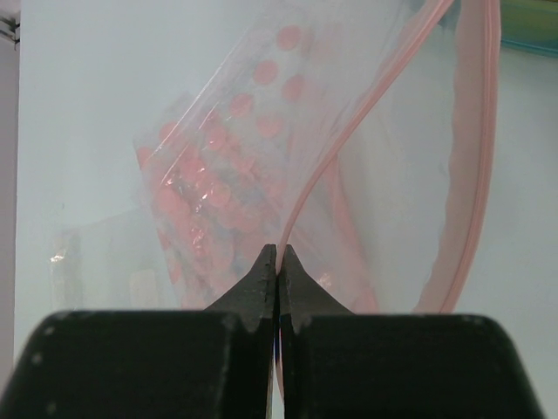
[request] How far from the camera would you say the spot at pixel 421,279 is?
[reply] 0.253 m.
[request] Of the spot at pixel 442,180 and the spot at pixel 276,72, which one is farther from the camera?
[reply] The spot at pixel 276,72.
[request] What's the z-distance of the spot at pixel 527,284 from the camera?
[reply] 0.225 m.
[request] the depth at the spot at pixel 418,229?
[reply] 0.257 m.
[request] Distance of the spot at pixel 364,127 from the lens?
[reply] 0.274 m.
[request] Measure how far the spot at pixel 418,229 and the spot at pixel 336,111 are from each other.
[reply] 0.117 m.
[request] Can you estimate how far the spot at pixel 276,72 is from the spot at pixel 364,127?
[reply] 0.107 m.
